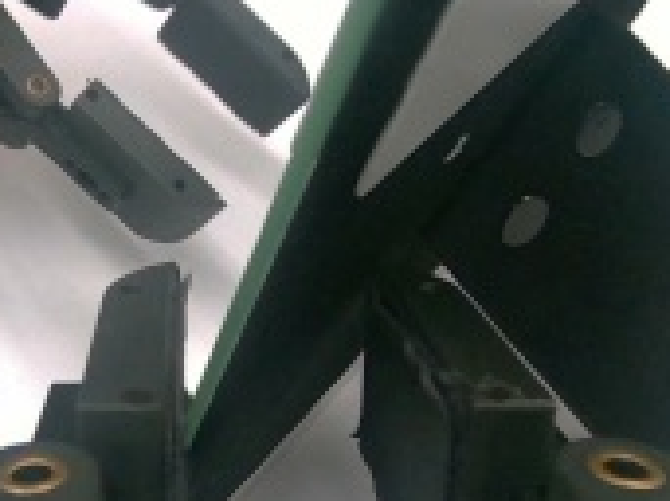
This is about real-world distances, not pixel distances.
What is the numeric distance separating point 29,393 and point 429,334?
141 millimetres

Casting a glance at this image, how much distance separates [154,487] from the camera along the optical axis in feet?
0.232

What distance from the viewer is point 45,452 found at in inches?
2.67

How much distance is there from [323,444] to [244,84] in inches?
3.95

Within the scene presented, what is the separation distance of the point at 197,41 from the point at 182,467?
171 mm

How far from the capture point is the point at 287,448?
7.78 inches

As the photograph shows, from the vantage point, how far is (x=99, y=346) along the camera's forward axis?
0.082 metres

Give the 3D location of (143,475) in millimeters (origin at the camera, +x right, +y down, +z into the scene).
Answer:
(-16, 19, 70)

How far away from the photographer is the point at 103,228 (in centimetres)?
24.2

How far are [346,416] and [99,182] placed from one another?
8.1cm

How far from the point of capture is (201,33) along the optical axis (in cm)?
22.9

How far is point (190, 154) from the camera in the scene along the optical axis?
27.2cm

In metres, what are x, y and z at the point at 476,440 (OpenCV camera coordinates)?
(0.012, 0.016, 0.075)

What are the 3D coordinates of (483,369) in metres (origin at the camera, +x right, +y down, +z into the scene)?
(0.013, 0.011, 0.081)

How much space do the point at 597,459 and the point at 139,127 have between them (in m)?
0.137

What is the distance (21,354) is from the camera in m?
0.206

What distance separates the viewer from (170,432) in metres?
0.072

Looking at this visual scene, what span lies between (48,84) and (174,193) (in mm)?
36
